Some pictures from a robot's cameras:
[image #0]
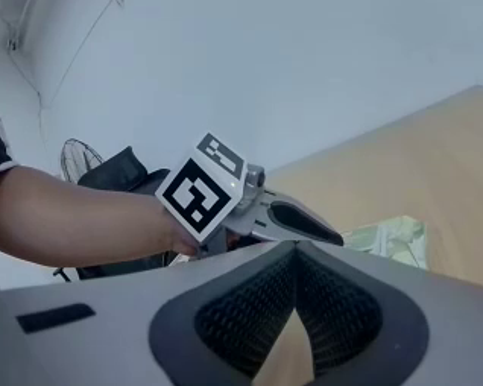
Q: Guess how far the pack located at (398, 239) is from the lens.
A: 24.4 centimeters
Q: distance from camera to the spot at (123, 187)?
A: 106.7 centimeters
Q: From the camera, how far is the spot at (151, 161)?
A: 158.8 centimeters
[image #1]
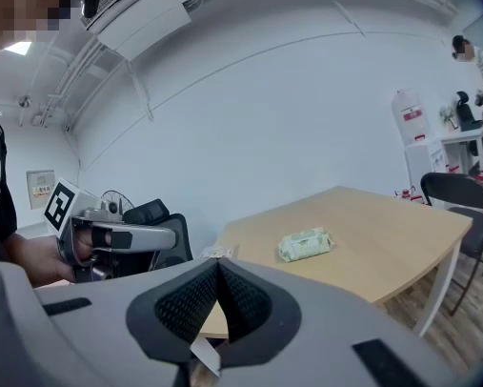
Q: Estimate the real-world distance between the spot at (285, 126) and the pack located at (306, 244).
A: 103.2 centimeters
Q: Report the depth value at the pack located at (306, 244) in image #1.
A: 46.6 centimeters
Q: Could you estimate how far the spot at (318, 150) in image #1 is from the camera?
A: 115.4 centimeters
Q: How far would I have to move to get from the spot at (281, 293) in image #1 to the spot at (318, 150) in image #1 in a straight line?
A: 132.7 centimeters
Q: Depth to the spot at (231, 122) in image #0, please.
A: 113.2 centimeters
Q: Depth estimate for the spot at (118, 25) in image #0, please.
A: 121.8 centimeters
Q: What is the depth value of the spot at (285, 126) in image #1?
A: 116.2 centimeters
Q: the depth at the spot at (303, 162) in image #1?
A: 118.3 centimeters
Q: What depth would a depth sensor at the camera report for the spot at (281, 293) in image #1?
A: 6.6 centimeters
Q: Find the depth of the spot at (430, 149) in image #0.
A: 42.9 centimeters
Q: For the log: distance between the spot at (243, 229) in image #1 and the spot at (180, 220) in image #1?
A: 47.4 centimeters
